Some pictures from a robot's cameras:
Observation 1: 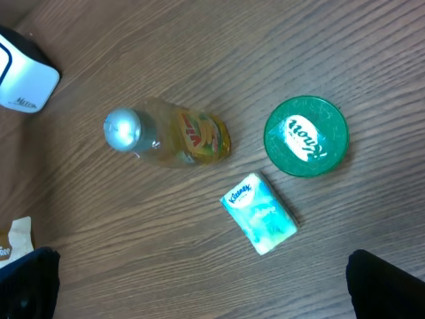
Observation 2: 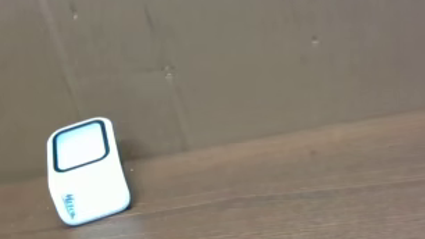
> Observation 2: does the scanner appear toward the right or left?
left
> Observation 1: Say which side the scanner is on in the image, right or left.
left
